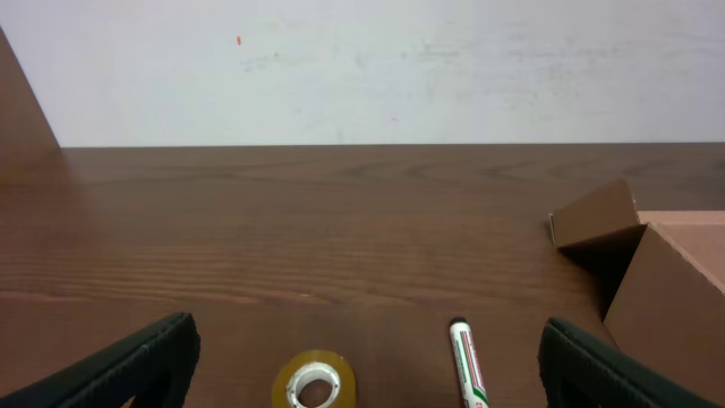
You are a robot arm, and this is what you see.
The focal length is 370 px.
Operator: To move the view from the yellowish tape roll located at (317, 382) over to the green-marked marker located at (466, 363), should the camera pan left or right?
Robot: right
Operator: A person stands across from the camera looking straight at it. To that person, is the yellowish tape roll located at (317, 382) on the left or right side of the green-marked marker located at (466, 363)?
Robot: right
